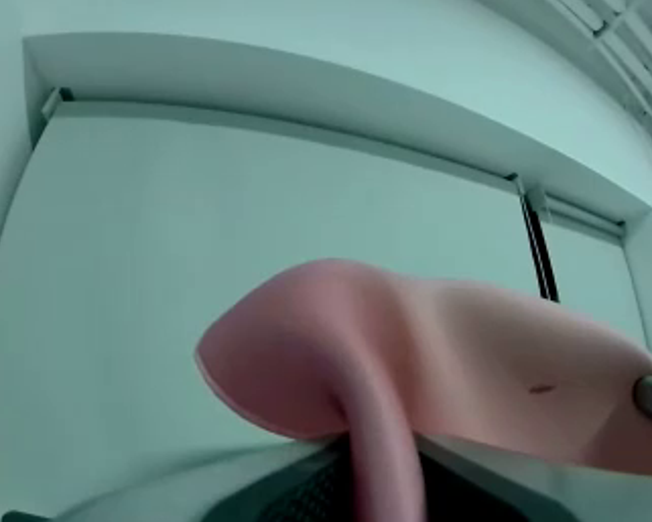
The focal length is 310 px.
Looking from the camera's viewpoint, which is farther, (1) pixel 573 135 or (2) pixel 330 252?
(1) pixel 573 135

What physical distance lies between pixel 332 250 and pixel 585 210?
1146mm

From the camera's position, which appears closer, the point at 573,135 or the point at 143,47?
the point at 143,47

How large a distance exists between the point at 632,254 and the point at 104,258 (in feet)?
6.215

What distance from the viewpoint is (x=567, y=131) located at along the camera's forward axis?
836mm

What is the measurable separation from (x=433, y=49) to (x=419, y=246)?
57.8cm

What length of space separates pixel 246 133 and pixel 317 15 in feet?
1.153

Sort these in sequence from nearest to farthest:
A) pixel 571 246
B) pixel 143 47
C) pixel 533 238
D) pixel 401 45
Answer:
pixel 143 47, pixel 401 45, pixel 533 238, pixel 571 246

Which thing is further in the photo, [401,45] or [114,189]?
[401,45]

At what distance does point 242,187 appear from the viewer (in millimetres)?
614

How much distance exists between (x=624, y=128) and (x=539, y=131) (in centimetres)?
118.5

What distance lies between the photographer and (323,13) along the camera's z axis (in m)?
0.671

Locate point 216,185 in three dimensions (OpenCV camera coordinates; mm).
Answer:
(-218, -149, 602)

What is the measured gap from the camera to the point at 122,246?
0.521 m

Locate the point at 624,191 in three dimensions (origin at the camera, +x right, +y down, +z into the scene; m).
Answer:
(1.170, -0.309, 0.871)

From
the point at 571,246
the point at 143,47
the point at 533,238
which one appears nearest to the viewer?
the point at 143,47

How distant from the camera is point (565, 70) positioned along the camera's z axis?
1131mm

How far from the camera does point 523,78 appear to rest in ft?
2.876

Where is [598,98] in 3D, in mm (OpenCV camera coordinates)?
(1422, -934, 1173)

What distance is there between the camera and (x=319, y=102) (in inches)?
26.60

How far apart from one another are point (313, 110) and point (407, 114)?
0.731ft

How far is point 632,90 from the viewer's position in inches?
51.11

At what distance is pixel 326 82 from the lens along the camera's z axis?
0.628 metres
